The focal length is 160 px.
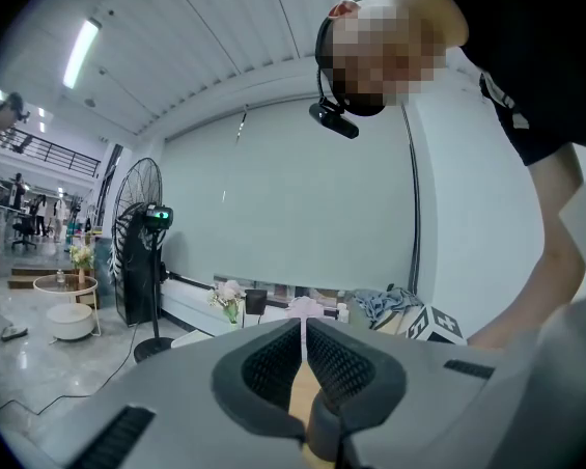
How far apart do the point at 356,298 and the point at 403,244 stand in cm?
56.2

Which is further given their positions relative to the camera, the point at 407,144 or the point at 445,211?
the point at 407,144

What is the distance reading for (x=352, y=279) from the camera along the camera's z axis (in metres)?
1.136

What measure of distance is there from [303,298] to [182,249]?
1522 mm

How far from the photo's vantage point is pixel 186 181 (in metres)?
1.746

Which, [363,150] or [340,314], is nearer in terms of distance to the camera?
[340,314]

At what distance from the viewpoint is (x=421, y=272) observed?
3.064 ft

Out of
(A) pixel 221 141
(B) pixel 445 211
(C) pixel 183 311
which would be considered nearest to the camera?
(B) pixel 445 211

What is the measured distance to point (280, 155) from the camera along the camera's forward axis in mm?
1394

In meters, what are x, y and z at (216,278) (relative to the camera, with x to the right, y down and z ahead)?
(-0.787, 0.441, 1.484)

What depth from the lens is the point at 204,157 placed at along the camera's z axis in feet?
5.537

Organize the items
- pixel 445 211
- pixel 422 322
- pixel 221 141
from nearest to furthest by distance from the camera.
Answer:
pixel 422 322, pixel 445 211, pixel 221 141

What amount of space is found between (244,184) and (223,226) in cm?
46.3

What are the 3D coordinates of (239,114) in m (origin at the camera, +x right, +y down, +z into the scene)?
(-0.662, -1.450, 1.616)

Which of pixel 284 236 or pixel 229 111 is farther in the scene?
pixel 229 111

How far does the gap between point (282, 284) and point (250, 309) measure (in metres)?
0.333

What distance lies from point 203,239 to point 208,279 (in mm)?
431

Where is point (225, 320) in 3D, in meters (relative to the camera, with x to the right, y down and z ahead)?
(-0.575, 0.709, 1.158)

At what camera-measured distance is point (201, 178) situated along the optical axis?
165.8 centimetres

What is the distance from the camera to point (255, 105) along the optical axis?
154.7cm

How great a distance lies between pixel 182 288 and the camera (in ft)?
4.775

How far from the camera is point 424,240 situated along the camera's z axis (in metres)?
0.940

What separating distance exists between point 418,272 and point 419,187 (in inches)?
26.96
